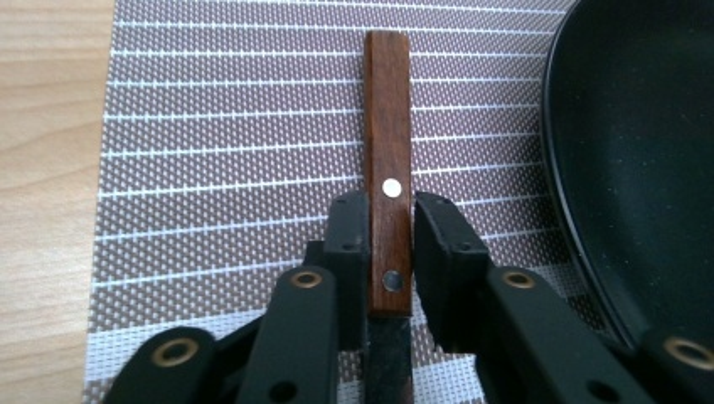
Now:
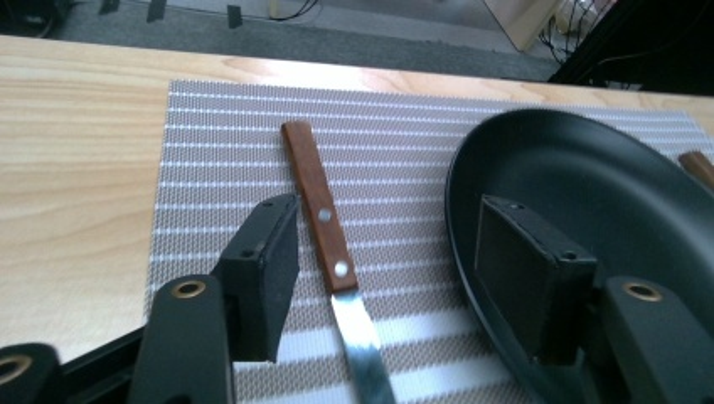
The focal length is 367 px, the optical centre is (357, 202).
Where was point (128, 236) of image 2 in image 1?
[67, 162]
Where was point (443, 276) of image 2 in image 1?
[526, 218]
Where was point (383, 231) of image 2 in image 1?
[439, 152]
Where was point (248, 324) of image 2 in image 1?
on the gripper
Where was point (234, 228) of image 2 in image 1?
[224, 148]
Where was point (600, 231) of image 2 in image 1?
out of view
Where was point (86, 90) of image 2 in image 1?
out of view
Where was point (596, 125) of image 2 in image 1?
out of view
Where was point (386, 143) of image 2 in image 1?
[442, 23]
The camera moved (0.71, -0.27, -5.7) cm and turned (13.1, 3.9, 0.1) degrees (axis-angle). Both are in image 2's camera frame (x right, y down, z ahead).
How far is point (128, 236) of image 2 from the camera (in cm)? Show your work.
Same point in image 1: (67, 162)
Lens distortion: small
Without the rotation = (67, 162) rotated by (-13.1, -3.9, -0.1) degrees = (24, 247)
Parallax in x = 24 - 128 = -104 px
Pixels from centre = 24 - 357 = -333 px
Depth = (focal length * move right - pixels from centre * move ahead) / parallax = (367 * 0.71 - (-333) * (-5.7)) / (-104) = (260.57 - 1898.1) / (-104) = -1637.53 / (-104) = 15.7 cm
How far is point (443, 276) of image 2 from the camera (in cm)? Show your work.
Same point in image 1: (526, 218)
Lens distortion: small
Without the rotation = (526, 218) rotated by (-13.1, -3.9, -0.1) degrees = (502, 302)
Parallax in x = 502 - 443 = 59 px
Pixels from centre = 502 - 357 = 145 px
Depth = (focal length * move right - pixels from centre * move ahead) / parallax = (367 * 0.71 - 145 * (-5.7)) / 59 = (260.57 - (-826.5)) / 59 = 1087.07 / 59 = 18.4 cm
